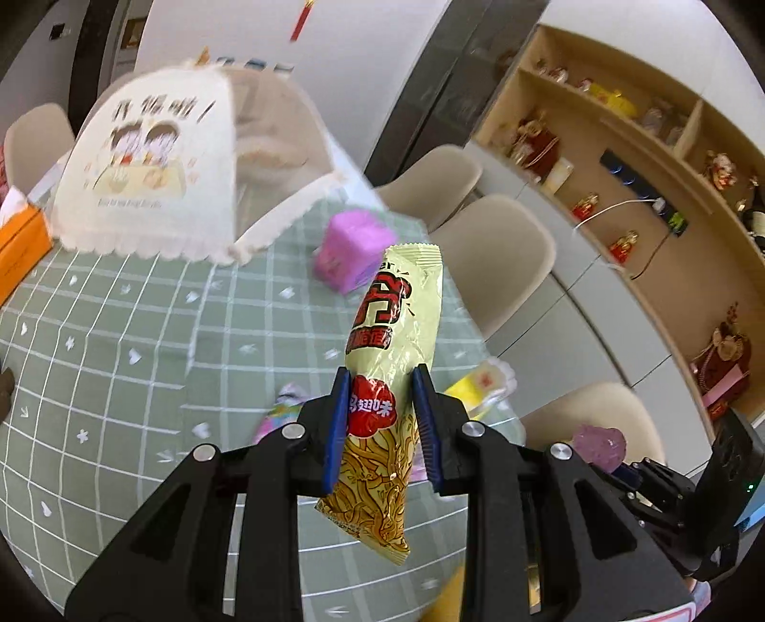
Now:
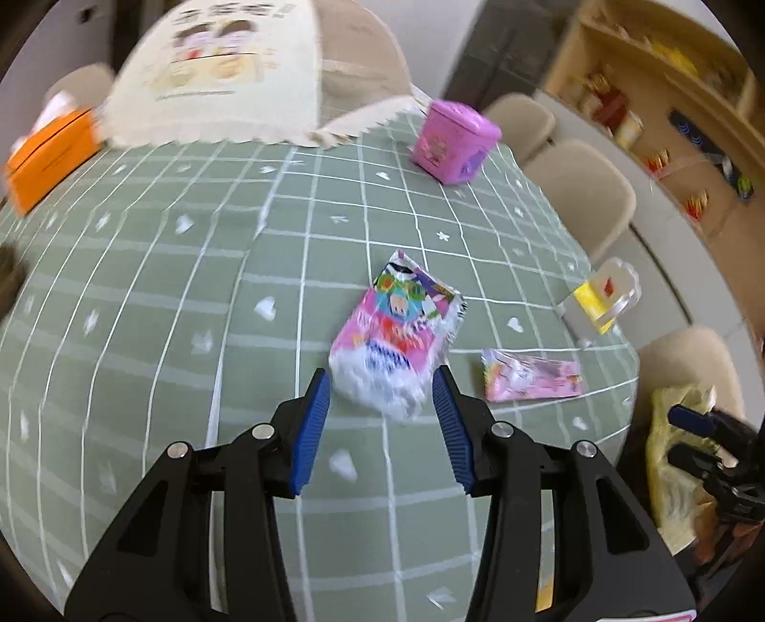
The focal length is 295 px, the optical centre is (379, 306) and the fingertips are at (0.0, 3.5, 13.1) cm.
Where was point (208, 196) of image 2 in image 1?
[149, 329]
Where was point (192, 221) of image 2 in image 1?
[140, 355]
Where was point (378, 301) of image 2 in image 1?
[275, 423]
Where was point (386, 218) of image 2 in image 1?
[286, 343]
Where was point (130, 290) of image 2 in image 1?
[106, 412]
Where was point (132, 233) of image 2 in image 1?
[96, 362]
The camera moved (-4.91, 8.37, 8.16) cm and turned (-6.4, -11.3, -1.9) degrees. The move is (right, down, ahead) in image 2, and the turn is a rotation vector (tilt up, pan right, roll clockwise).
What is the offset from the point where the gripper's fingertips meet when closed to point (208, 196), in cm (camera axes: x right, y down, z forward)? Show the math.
Match in image 1: (149, 329)
Lens distortion: too large to triangulate
Depth by eye ≈ 22.0 cm
Right of the camera ≈ -15.4 cm
Down from the camera ≈ -9.9 cm
Offset = (right, down, depth) - fingertips = (-15.4, -9.9, 22.0) - (0.0, 3.5, 13.1) = (-15.4, -13.4, 8.9) cm
If I closed now, would that point be between the fingertips? no
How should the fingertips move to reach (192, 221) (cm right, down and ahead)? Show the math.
Match in image 1: (140, 355)
Lens distortion: too large to triangulate
Depth by eye ≈ 20.0 cm
Right of the camera ≈ -15.5 cm
Down from the camera ≈ -7.0 cm
Offset = (right, down, depth) - fingertips = (-15.5, -7.0, 20.0) - (0.0, 3.5, 13.1) = (-15.5, -10.5, 6.9) cm
If I closed now, would that point be between the fingertips? no
